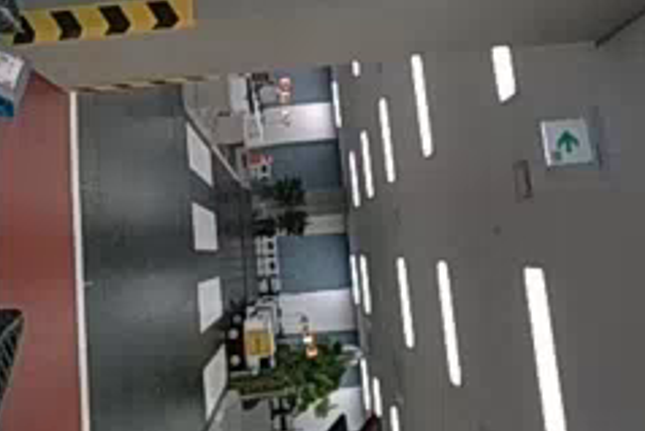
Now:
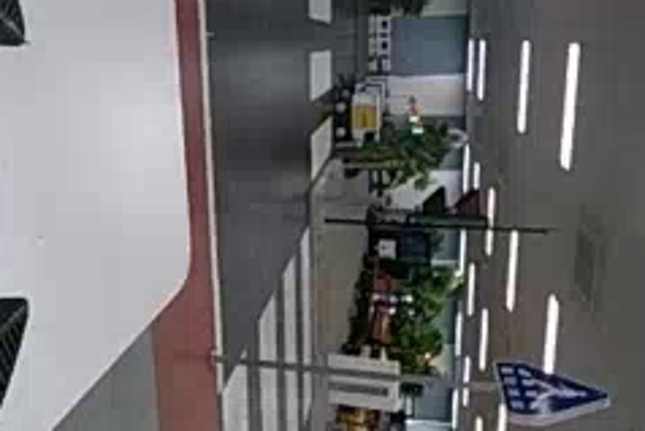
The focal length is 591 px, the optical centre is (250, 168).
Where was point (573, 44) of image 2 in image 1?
[441, 262]
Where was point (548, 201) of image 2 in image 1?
[448, 419]
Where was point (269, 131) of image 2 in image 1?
[156, 374]
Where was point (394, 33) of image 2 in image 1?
[280, 252]
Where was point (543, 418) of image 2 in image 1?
out of view
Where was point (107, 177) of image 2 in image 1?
out of view
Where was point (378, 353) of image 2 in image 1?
out of view
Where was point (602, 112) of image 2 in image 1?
[478, 327]
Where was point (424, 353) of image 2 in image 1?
out of view
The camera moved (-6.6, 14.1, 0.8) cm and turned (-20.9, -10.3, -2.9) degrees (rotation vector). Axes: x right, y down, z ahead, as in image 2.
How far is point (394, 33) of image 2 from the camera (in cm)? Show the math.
Match in image 1: (280, 252)
Lens distortion: small
Corrected for the turn = (280, 252) rotated by (20.9, 10.3, 2.9) degrees = (392, 37)
Shift in y = 37 - 33 = 4 px, too small to triangulate
Depth ≈ 1435.5 cm
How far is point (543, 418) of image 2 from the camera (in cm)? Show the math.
Match in image 1: out of view, so can't triangulate
Depth ≈ 269.0 cm
